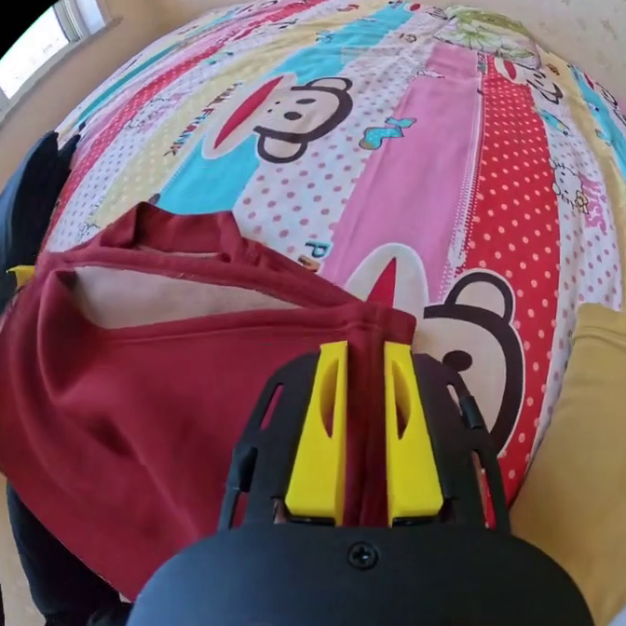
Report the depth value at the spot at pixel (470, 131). 0.255 m
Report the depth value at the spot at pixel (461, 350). 0.182 m
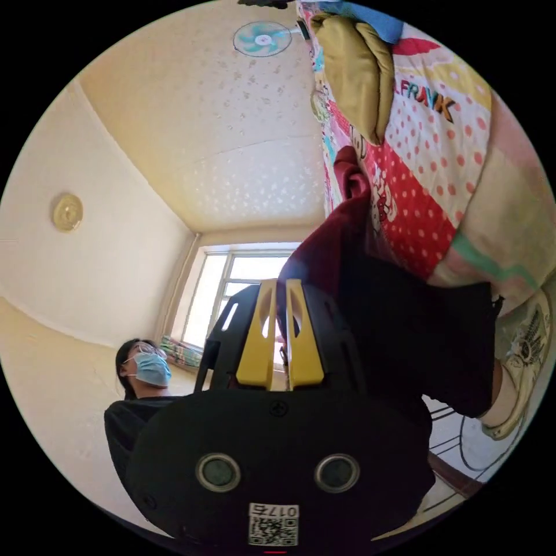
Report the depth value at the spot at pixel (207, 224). 2.740 m
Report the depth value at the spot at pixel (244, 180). 1.833 m
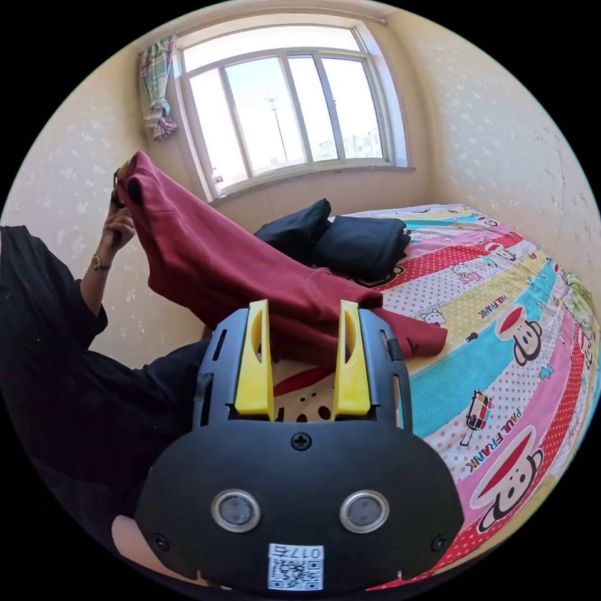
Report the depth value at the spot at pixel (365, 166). 1.187 m
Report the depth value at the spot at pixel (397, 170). 1.179 m
